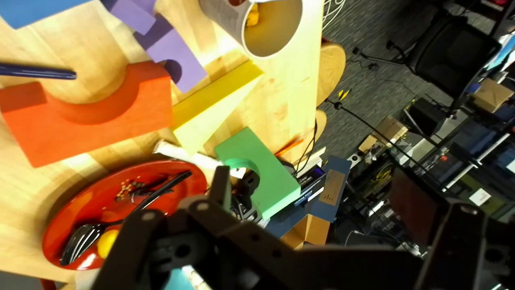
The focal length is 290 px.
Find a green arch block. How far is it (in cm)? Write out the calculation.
Pixel: (267, 172)
Opposite edges: (232, 136), (285, 207)
Size in pixels = sqrt((285 - 232)^2 + (207 - 136)^2) = 89 px
True size ≈ 15.9 cm
Depth = focal length * true size / size in pixels = 290 * 15.9 / 89 = 51.8 cm
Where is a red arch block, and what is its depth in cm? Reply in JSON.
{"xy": [96, 121], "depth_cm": 31.4}
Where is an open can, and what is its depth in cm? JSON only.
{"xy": [273, 30], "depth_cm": 33.7}
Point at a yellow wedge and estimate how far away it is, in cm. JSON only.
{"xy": [217, 107], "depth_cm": 40.6}
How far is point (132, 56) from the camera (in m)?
0.321
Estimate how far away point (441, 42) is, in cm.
221.6
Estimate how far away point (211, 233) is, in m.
0.097
